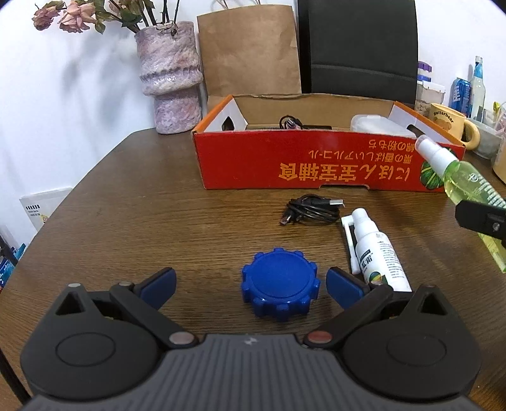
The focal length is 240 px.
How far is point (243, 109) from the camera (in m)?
0.418
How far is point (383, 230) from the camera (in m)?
0.197
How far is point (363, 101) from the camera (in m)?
0.380
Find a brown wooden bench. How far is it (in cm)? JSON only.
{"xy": [126, 205], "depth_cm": 26.3}
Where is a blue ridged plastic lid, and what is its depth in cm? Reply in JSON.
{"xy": [280, 285], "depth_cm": 14.2}
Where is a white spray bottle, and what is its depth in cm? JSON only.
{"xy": [380, 253], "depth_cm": 14.4}
